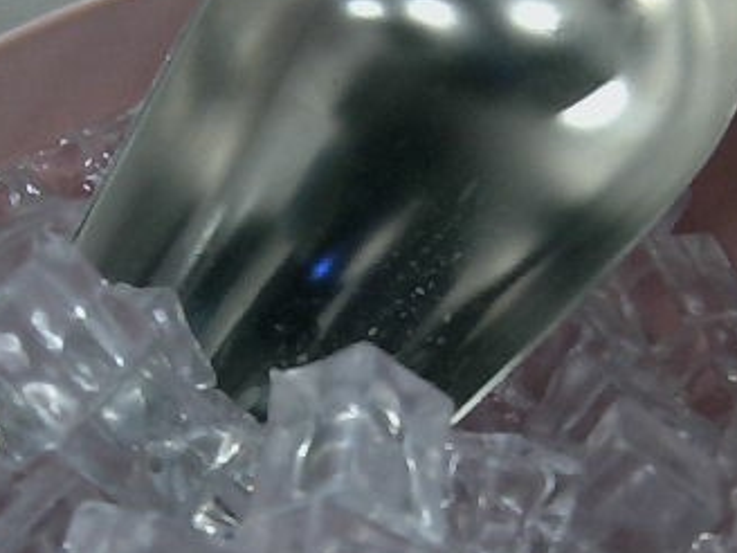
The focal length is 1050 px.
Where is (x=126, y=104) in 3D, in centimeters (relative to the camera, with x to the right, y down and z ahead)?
(-5.4, -3.8, 23.9)

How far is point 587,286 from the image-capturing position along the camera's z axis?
18.5cm

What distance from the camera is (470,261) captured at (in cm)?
18.8

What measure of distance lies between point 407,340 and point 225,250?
0.038 metres

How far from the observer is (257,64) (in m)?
0.200

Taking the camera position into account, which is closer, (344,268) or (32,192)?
(344,268)

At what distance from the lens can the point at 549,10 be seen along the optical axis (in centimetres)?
19.2

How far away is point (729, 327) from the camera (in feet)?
0.670

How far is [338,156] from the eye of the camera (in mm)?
193

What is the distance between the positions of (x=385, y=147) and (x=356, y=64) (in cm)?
1.6

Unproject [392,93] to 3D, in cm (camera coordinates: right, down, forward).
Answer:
(0.4, -3.3, 19.2)

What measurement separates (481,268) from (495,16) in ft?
0.149

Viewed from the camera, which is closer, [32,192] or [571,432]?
[571,432]

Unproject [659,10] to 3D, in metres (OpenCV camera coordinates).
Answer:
(0.052, -0.047, 0.191)

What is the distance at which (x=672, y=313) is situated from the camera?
20.8cm

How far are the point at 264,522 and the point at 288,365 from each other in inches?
1.99

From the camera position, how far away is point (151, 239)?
0.663 ft

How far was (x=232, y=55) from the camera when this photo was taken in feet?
0.666

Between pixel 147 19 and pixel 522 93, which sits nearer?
pixel 522 93

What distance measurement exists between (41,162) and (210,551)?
115mm
